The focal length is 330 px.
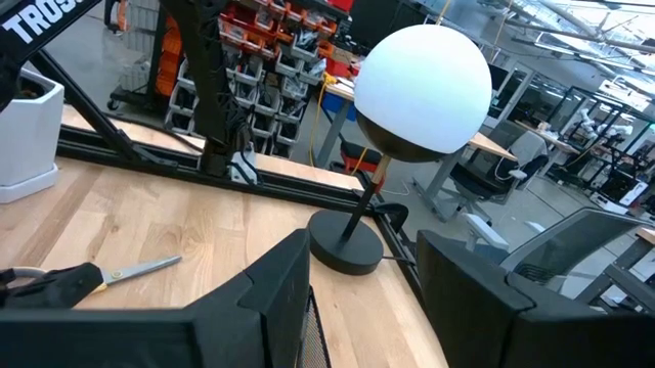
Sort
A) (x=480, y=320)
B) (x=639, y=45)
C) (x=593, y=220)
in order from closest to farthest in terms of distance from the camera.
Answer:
(x=480, y=320)
(x=593, y=220)
(x=639, y=45)

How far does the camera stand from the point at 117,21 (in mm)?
3330

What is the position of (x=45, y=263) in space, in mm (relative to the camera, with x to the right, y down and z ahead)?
(-325, 89, 374)

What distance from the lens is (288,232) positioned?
59.7cm

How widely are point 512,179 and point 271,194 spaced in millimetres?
2903

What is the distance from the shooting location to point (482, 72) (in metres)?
0.438

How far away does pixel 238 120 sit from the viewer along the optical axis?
0.582m

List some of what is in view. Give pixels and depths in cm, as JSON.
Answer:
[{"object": "wooden table", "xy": [124, 219], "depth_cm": 47.4}, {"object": "white globe lamp", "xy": [422, 93], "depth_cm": 43.1}]

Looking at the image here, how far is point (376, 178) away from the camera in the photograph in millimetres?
558

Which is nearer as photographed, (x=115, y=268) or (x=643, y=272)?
(x=115, y=268)

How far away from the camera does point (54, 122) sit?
43.2cm

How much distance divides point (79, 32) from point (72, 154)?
3880 millimetres

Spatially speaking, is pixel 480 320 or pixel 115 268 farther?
pixel 115 268

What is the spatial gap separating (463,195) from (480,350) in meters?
3.412

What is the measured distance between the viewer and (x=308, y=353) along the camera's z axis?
1.263ft

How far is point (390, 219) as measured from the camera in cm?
76.6

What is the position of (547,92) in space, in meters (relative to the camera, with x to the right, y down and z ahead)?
(3.314, -1.423, 4.956)

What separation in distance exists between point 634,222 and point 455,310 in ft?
5.511
